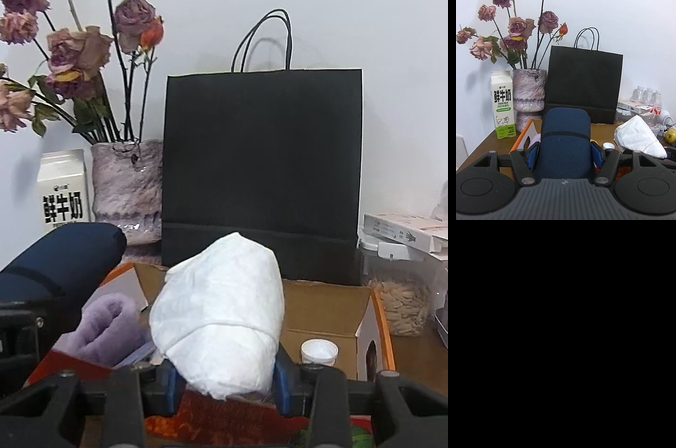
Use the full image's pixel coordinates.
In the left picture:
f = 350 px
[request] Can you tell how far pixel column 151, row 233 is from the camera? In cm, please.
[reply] about 47.8 cm
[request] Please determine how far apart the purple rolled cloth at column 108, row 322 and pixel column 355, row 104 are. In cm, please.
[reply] about 35.2 cm
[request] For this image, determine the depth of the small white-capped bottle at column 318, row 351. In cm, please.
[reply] about 34.6 cm
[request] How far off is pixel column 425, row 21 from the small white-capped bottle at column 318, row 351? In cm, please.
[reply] about 49.5 cm
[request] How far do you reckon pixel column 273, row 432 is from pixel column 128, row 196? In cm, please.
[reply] about 35.8 cm
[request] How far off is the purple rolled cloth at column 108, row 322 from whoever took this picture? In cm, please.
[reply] about 32.9 cm
